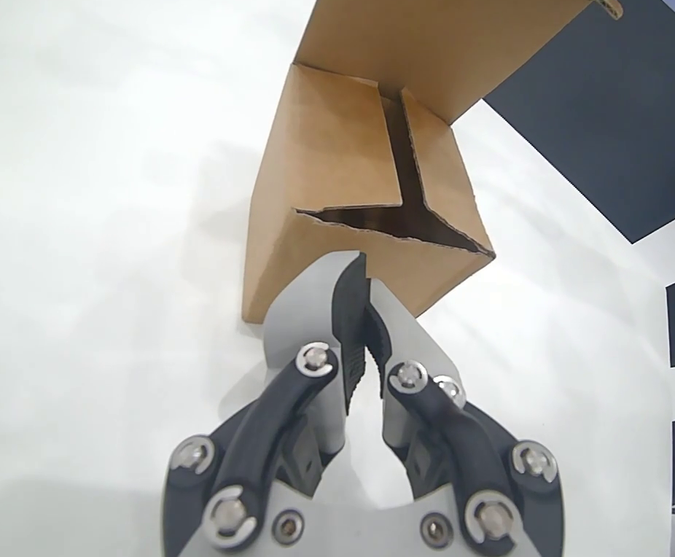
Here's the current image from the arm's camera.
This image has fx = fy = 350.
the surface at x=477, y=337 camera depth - 8.6 inches.
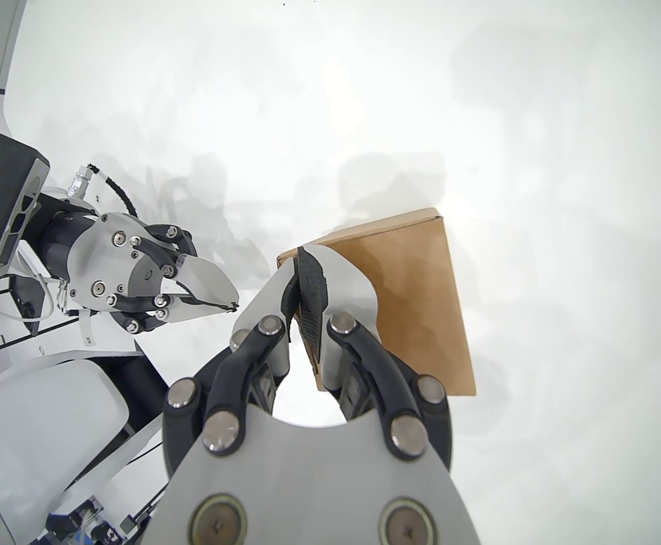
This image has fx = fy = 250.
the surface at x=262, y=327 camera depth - 3.3 inches.
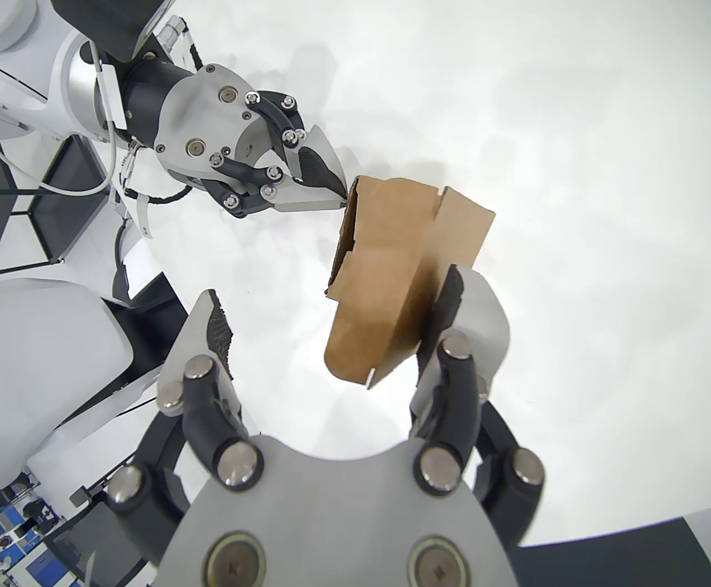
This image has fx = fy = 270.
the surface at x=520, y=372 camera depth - 9.2 inches.
